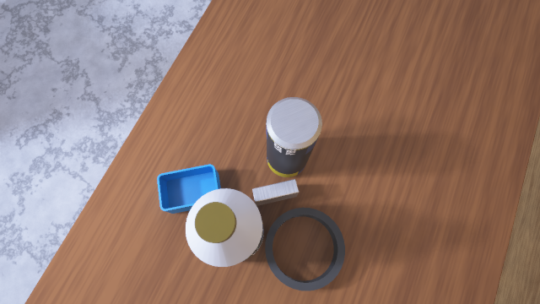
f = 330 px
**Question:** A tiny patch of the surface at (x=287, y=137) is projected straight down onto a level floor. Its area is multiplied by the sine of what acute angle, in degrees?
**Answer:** 89

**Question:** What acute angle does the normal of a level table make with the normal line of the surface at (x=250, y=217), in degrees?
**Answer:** 58

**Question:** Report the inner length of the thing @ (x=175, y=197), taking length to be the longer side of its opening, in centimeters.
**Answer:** 7

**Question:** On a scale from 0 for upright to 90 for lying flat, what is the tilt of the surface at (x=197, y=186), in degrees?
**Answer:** 90

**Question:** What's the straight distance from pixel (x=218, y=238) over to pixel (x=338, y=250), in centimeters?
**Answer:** 19

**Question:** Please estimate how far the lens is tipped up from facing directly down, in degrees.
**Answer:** 16

